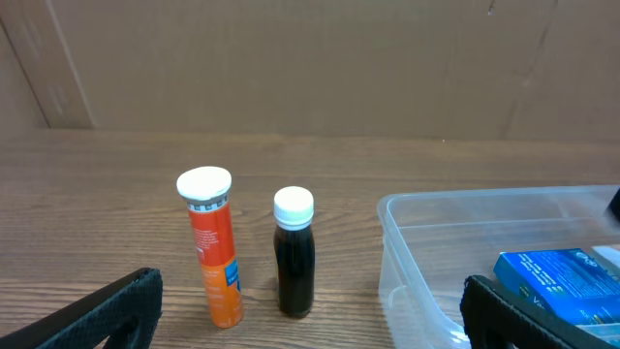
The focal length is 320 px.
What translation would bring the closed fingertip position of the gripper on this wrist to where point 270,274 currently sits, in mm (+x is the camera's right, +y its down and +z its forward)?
(-40, 66, 219)

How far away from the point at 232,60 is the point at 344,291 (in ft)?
1.421

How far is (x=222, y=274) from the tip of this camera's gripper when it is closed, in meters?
0.156

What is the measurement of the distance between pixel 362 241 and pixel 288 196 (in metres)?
0.157

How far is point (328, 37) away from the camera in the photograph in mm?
524

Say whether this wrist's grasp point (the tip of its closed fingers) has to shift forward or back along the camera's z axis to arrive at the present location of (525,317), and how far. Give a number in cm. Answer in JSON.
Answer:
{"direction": "back", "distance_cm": 2.7}

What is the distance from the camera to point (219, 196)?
19.8cm

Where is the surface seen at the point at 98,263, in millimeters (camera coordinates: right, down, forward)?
(-221, 91, 322)

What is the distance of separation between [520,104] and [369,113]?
11.00 inches

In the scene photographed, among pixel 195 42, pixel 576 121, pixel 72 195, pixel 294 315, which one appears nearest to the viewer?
pixel 294 315

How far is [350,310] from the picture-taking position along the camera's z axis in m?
0.281

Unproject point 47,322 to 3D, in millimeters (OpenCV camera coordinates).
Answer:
(-52, 29, 61)

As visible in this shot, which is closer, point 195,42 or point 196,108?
point 195,42

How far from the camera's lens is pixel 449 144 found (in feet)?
1.949

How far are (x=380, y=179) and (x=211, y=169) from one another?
1.041ft

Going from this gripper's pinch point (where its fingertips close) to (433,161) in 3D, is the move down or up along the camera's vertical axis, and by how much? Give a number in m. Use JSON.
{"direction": "up", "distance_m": 0.057}

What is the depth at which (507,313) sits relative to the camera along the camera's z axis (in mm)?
74

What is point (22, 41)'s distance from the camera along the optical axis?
0.543 metres

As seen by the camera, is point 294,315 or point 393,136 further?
point 393,136

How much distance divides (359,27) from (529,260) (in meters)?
0.412

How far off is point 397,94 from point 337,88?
11.0 centimetres

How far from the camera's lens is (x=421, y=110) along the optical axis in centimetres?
58.8

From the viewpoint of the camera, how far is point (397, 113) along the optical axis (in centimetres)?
59.4

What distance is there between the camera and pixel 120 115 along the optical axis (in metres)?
0.610

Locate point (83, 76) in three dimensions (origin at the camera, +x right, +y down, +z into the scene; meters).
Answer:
(-0.418, -0.182, 0.571)

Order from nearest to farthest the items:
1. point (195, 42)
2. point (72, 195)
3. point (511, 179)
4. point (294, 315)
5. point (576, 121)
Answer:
1. point (294, 315)
2. point (72, 195)
3. point (511, 179)
4. point (195, 42)
5. point (576, 121)

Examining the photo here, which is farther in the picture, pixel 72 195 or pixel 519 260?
pixel 72 195
